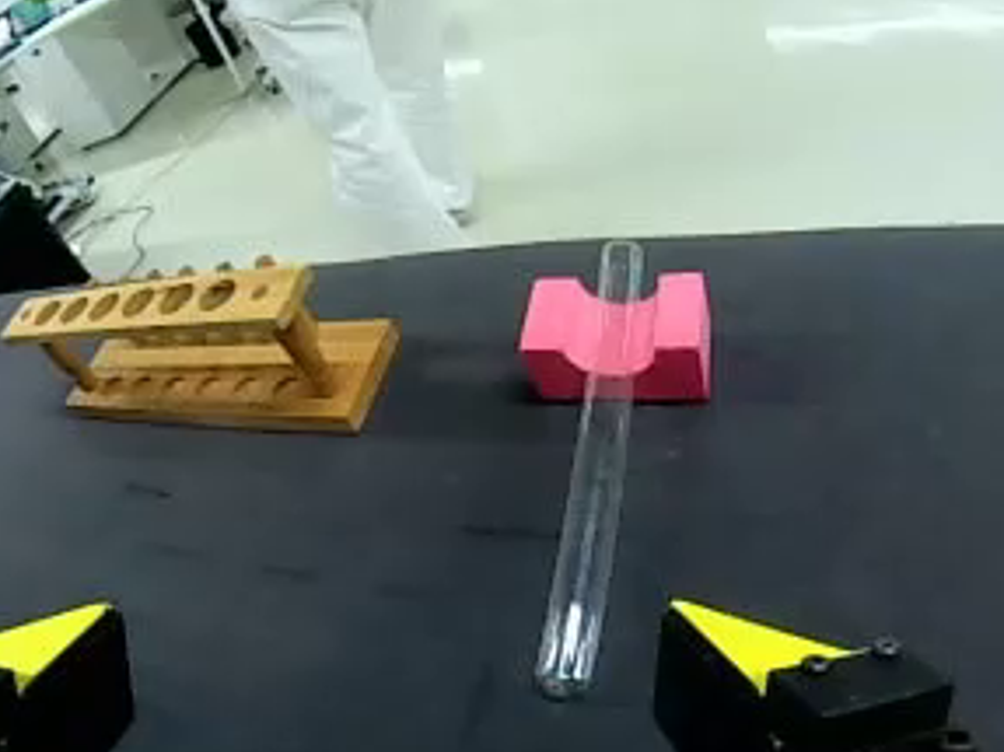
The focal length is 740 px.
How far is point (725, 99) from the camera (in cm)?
184.7
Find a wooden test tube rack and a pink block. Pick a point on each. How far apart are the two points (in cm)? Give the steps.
Wooden test tube rack: at (229, 327), depth ≈ 33.6 cm
Pink block: at (571, 344), depth ≈ 31.4 cm
Difference in the image plane ≈ 15.4 cm
Depth difference = 33.6 − 31.4 = 2.2 cm
Straight-line distance = √(difference in the image plane² + depth difference²) = √(15.4² + 2.2²) = 15.6 cm
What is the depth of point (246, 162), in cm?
263.1
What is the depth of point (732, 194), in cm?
158.9
